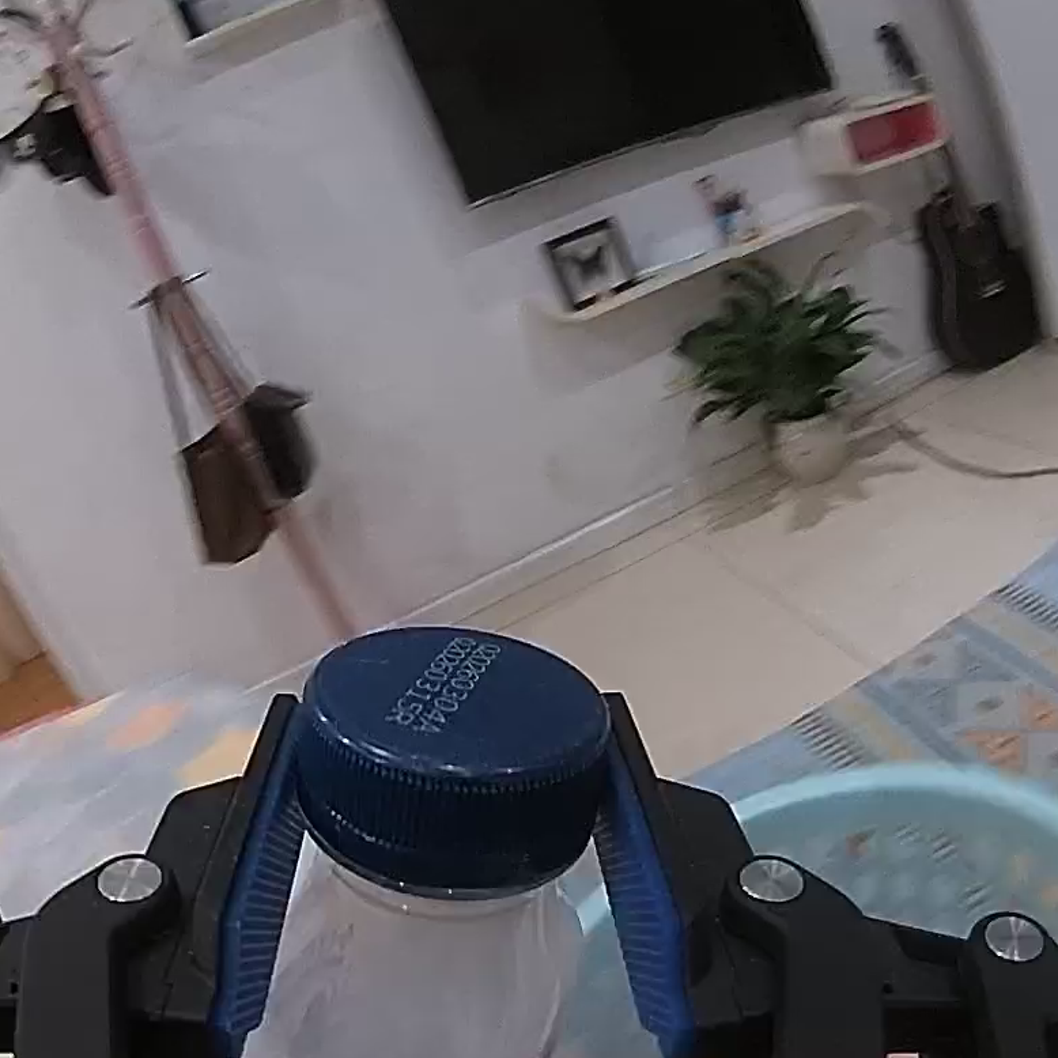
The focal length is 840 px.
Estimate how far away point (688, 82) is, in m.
1.763
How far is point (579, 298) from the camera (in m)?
1.888
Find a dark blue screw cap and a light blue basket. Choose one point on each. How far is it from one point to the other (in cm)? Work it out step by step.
Dark blue screw cap: at (450, 756), depth ≈ 9.1 cm
Light blue basket: at (941, 849), depth ≈ 31.6 cm
Difference in the image plane ≈ 25.4 cm
Depth difference = 31.6 − 9.1 = 22.5 cm
Straight-line distance = √(difference in the image plane² + depth difference²) = √(25.4² + 22.5²) = 33.9 cm
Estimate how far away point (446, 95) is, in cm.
167.0
